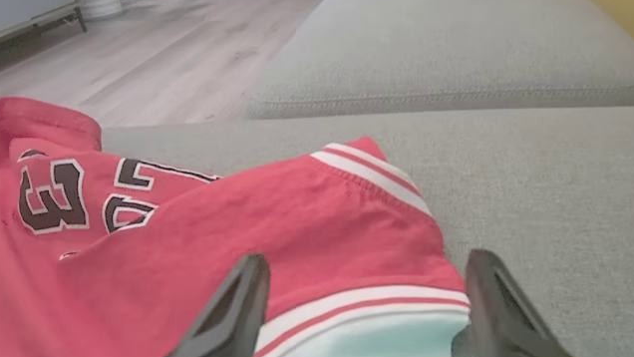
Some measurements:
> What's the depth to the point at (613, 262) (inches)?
9.0
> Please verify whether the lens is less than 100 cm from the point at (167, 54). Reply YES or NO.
NO
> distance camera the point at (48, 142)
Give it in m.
0.381
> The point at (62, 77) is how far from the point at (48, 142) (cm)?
207.6
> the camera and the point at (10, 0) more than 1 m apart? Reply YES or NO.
YES
